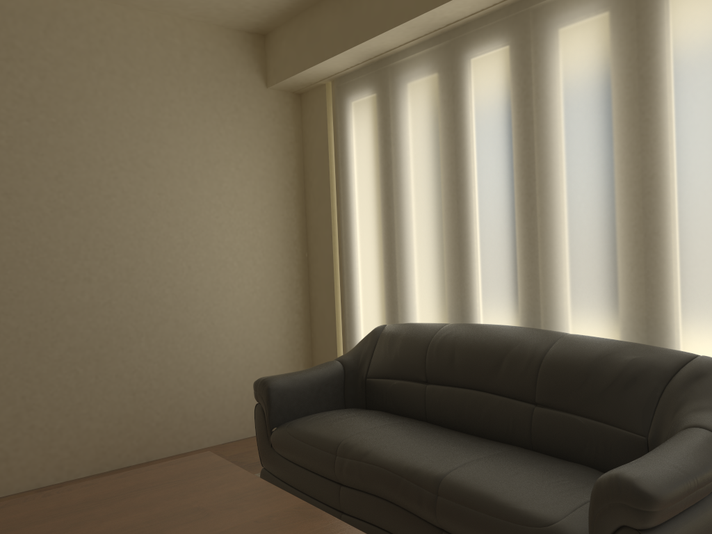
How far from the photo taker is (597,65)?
2860 mm

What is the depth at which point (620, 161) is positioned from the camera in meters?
2.79

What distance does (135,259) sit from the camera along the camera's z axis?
4.06 m

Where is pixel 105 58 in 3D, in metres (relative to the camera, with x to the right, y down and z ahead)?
(-1.61, -1.33, 3.95)

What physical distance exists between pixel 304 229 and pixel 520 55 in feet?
7.37

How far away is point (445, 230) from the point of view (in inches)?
145

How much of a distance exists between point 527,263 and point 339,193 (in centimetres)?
170

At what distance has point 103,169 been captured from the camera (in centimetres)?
394

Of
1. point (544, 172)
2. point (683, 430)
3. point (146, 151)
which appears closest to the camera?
point (683, 430)

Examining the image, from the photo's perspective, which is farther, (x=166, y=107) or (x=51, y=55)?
(x=166, y=107)

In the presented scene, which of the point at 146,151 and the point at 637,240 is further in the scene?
the point at 146,151

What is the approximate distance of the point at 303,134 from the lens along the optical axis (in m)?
4.85

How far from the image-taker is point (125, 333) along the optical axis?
158 inches

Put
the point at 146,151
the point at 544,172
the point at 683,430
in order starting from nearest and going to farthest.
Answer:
1. the point at 683,430
2. the point at 544,172
3. the point at 146,151

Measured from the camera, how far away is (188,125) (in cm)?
429

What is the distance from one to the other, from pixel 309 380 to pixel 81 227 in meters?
1.74

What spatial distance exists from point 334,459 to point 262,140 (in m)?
2.64

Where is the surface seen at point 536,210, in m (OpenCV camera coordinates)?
(0.92, -0.29, 3.16)

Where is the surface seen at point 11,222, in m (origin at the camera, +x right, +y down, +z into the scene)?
(-2.02, -0.26, 3.61)

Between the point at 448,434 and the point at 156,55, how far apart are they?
3109 millimetres

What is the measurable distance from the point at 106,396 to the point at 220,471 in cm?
183

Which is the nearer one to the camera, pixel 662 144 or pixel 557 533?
pixel 557 533

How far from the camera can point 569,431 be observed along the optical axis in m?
2.55
